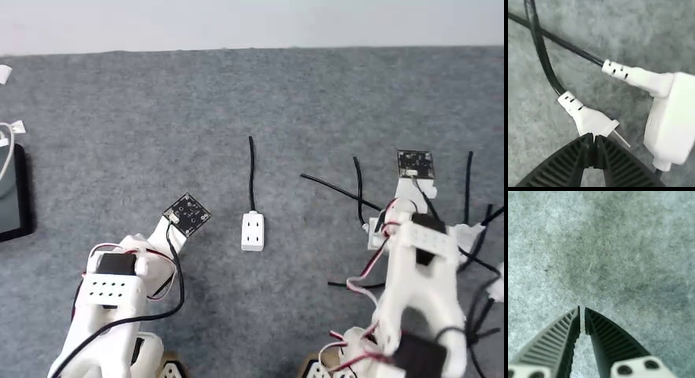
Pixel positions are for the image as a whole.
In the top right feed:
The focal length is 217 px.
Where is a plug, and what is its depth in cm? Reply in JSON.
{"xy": [591, 121], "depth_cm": 13.9}
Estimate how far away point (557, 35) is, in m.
0.134
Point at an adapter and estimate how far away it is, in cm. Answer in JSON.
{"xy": [677, 118], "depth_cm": 11.6}
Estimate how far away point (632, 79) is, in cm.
12.2
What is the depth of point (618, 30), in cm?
13.4
